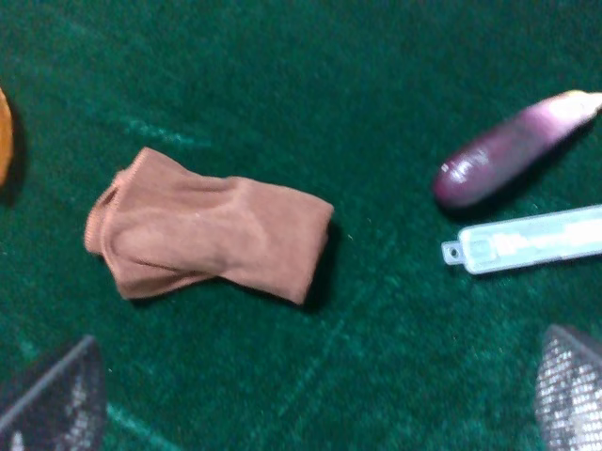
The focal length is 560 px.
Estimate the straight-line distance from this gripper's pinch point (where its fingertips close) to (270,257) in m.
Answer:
0.295

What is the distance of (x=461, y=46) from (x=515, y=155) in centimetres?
11.8

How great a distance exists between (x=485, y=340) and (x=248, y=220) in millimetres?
207

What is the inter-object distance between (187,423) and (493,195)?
11.75 inches

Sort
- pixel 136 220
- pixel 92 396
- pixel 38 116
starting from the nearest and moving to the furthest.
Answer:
1. pixel 92 396
2. pixel 136 220
3. pixel 38 116

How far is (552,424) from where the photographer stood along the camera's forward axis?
117mm

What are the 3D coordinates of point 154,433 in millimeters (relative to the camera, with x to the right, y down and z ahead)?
(-106, 151, 420)

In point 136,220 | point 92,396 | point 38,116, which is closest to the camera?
point 92,396

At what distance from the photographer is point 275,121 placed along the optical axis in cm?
46.9

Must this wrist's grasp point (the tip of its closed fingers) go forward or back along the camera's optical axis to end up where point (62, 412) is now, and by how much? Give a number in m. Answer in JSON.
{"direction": "back", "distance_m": 0.031}

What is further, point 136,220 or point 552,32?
point 552,32

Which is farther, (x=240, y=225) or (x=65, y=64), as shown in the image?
(x=65, y=64)

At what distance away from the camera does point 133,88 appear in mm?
468

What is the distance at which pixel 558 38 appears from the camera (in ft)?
1.633

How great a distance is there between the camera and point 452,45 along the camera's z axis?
49.1 cm

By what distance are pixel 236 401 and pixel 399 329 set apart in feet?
0.446

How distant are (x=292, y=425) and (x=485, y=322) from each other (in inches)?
6.68

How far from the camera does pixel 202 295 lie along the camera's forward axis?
1.446 ft

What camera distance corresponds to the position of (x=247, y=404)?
0.427 metres

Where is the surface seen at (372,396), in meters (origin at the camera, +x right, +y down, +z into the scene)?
(0.055, 0.128, 0.432)

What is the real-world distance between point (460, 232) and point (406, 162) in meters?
0.072

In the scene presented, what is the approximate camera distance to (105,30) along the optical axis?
476mm

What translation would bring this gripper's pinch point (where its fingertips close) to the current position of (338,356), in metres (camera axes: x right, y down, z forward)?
(0.025, 0.068, 0.317)

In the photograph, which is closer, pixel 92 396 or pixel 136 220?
pixel 92 396

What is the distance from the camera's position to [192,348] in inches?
17.04

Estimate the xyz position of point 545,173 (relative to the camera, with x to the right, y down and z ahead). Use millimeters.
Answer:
(203, -46, 472)

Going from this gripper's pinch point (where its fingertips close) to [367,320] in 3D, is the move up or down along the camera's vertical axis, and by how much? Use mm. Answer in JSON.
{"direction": "down", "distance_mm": 41}
